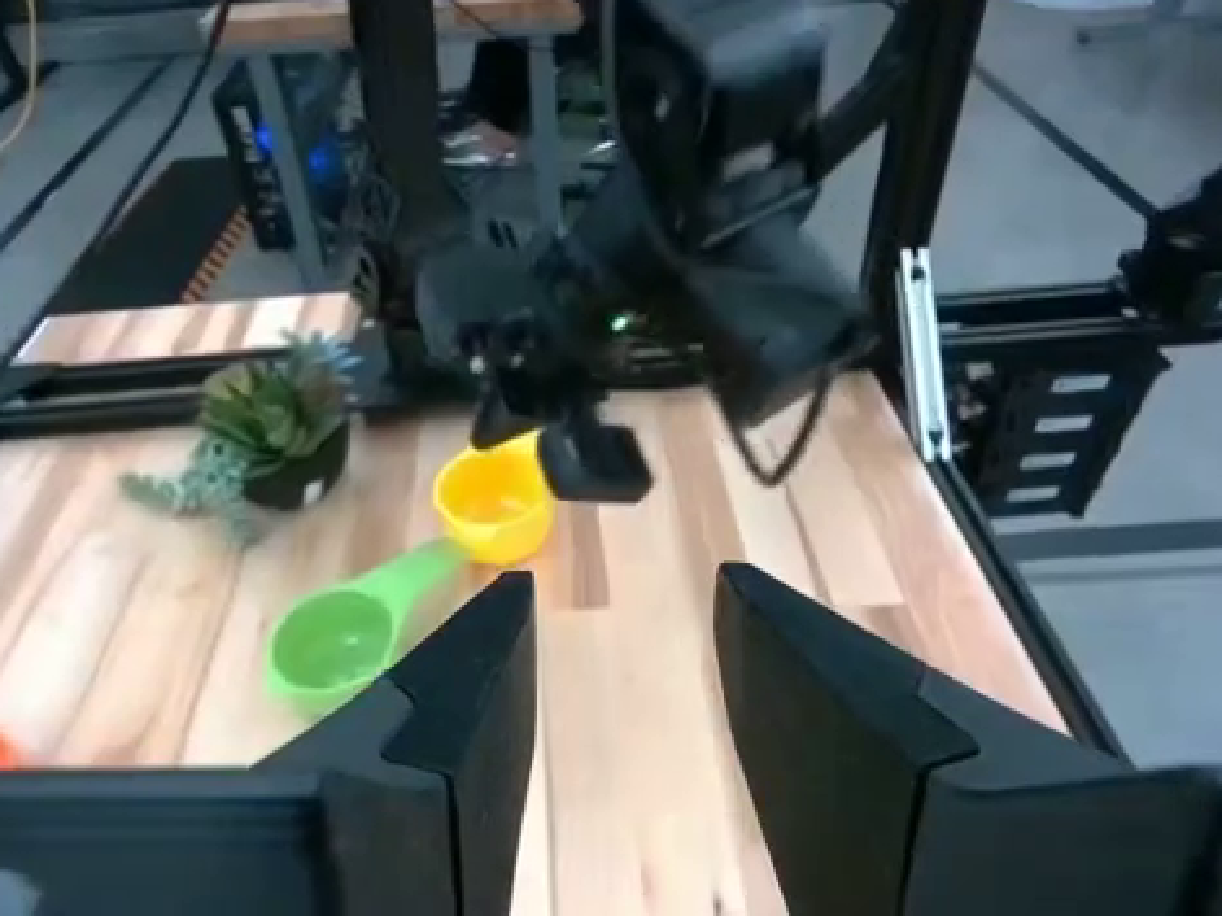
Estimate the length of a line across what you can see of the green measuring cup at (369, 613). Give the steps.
True size ~ 13.8 cm
Opposite edges: (271, 692), (455, 545)
Size in the image = sqrt((455 - 271)**2 + (692 - 545)**2) = 236 px
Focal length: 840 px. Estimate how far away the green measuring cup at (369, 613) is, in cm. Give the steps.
Depth = focal length * true size / size in the image = 840 * 13.8 / 236 = 49.1 cm
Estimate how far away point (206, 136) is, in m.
3.454
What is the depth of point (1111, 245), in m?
2.404
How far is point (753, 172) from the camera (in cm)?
32.1
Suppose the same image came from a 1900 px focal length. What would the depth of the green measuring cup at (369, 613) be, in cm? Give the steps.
Depth = focal length * true size / size in the image = 1900 * 13.8 / 236 = 111.1 cm
